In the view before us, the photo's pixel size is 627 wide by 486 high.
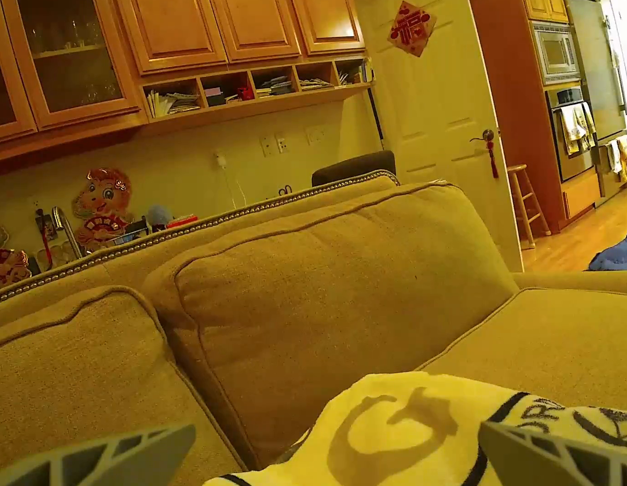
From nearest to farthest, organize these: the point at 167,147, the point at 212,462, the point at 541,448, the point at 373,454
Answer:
1. the point at 541,448
2. the point at 373,454
3. the point at 212,462
4. the point at 167,147

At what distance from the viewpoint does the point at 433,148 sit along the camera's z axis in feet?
9.297

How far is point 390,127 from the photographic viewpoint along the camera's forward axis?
2986 millimetres

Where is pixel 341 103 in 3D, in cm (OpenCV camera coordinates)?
(17.4, -86.9, 282.1)

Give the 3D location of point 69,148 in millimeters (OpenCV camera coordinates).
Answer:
(-990, -400, 1797)

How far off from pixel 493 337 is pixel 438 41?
8.143 feet

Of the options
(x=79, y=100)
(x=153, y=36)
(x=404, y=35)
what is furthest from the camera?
(x=404, y=35)

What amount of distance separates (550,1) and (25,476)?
4.289 metres

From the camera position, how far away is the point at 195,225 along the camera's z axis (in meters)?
0.811

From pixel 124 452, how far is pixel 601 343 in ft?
1.928

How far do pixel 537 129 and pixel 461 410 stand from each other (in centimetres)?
341.2

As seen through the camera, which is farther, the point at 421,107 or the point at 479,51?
the point at 421,107

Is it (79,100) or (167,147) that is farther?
(167,147)

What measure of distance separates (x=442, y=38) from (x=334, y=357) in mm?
2570

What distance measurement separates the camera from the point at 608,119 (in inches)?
153.68

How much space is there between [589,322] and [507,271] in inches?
9.65

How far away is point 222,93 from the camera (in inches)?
82.70

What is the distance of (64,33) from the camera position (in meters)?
1.718

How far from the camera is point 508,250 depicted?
269.4 centimetres

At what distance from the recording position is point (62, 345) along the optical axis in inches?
17.67

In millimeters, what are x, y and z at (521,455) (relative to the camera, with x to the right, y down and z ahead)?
(45, 45, 86)

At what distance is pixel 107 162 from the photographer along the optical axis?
202.3 centimetres
